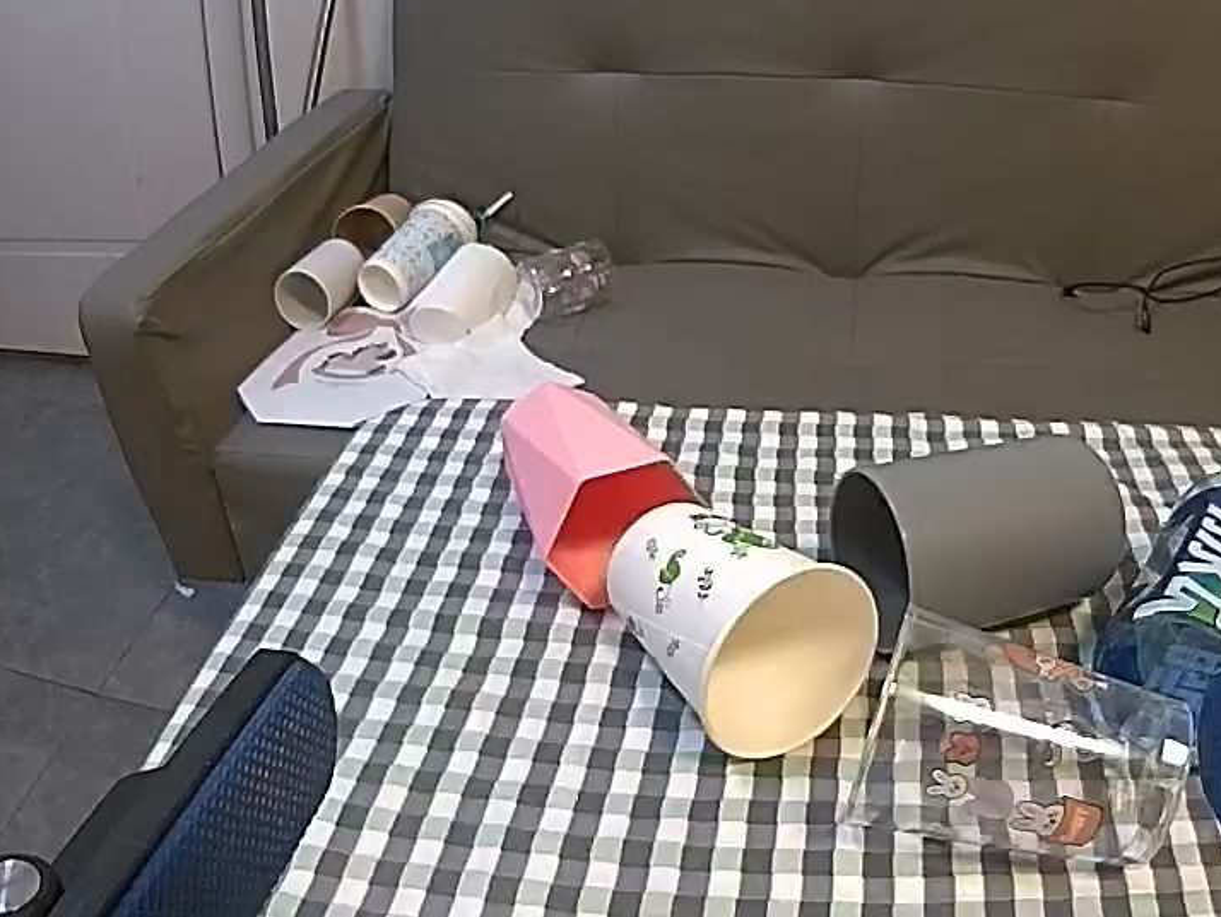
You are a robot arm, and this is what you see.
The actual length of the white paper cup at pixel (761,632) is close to 9.4cm.
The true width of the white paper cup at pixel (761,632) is 6.1cm.
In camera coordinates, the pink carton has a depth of 37.9cm.
